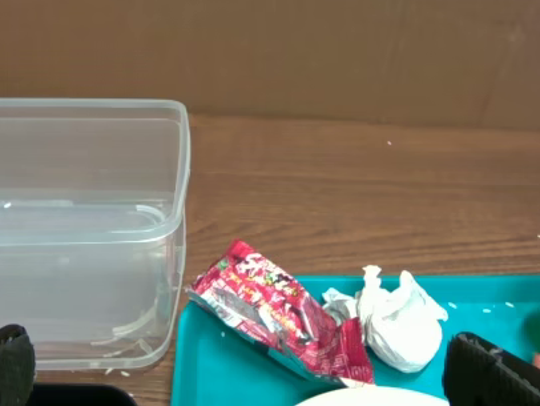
Relative to the gripper, how far over to the left or right is the tissue @ (401,314)? (in centimeters) -> The TCP must translate sideways to align with the tissue @ (401,314), by 10.5 cm right.
From the jaws, how far left or right is the red wrapper? (in centimeters) -> The side-to-side move that centers the gripper on the red wrapper is 1.2 cm right.
How deep is the tissue @ (401,314) relative to the fingertips, in the gripper's pointing direction? (in centimeters) -> The approach-axis offset between the TCP and the tissue @ (401,314) is 14.8 cm.
how far ahead of the gripper tips is the teal tray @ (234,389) along its axis
(in centimeters) -> The forward distance from the fingertips along the approach axis to the teal tray is 11.3 cm.
how much sideways and how much vertical for the gripper to target the teal tray
(in centimeters) -> The in-plane displacement between the gripper axis and the teal tray amounts to 0.3 cm left and 14.8 cm down.
